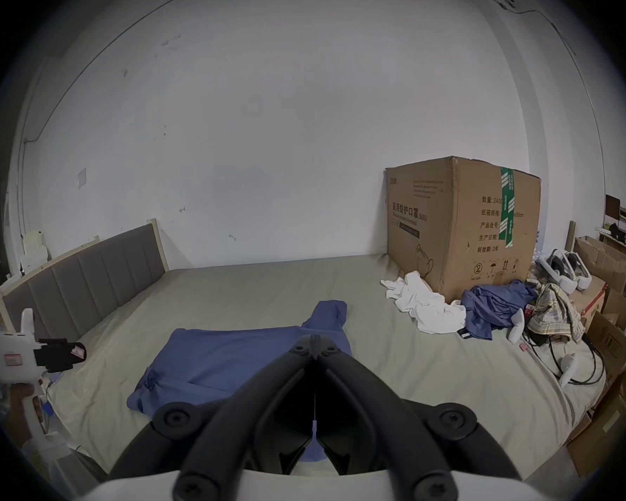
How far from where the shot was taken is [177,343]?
0.497 m

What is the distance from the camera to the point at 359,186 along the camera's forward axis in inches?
41.59

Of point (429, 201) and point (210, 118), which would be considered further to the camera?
point (210, 118)

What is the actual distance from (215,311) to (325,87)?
1236 millimetres

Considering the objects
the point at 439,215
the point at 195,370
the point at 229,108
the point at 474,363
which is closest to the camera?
the point at 474,363

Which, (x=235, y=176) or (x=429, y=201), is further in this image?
(x=235, y=176)

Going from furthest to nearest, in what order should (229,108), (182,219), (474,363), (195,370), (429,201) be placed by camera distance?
(182,219), (229,108), (429,201), (195,370), (474,363)

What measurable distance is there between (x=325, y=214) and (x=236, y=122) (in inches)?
29.64

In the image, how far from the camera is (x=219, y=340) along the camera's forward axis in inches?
20.45

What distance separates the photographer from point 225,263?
1.209 m

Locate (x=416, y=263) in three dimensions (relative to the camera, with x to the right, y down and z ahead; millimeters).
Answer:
(427, 52, 751)

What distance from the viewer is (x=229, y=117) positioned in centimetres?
93.0

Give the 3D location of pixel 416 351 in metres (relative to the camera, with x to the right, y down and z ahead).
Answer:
(0.265, 0.257, 0.427)

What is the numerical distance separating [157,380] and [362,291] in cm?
75.3

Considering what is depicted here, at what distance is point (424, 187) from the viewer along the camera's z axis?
630 millimetres

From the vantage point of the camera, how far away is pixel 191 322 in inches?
24.13

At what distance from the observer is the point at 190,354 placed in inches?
17.97

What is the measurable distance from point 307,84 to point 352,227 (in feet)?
2.869

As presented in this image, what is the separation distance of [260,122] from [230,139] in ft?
0.648

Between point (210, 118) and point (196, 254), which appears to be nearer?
point (210, 118)

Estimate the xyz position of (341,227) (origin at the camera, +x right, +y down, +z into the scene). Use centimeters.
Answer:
(16.2, -13.2, 113.1)

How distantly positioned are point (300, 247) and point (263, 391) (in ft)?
3.646

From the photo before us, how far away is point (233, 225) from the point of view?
113.0cm
